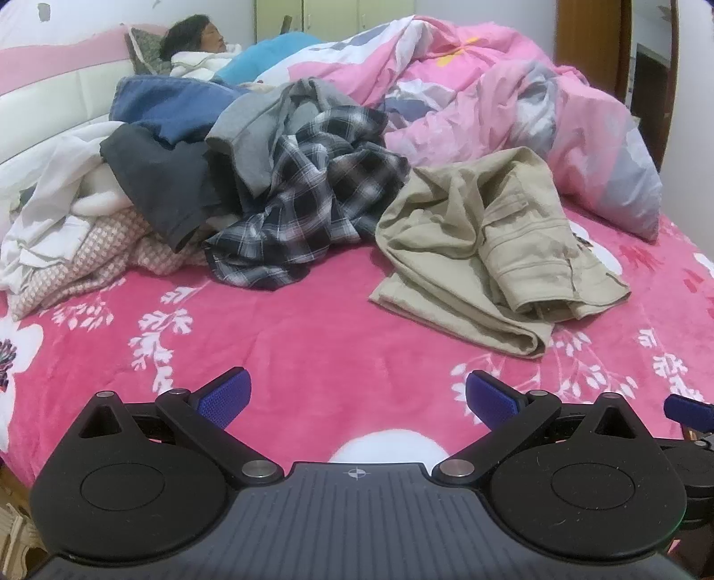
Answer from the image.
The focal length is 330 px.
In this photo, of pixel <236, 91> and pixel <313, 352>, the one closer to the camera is pixel <313, 352>.
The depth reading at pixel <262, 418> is 25.3 cm.
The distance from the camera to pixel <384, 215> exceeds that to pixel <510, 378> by 16.5 cm.
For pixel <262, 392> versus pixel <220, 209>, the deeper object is pixel <220, 209>.
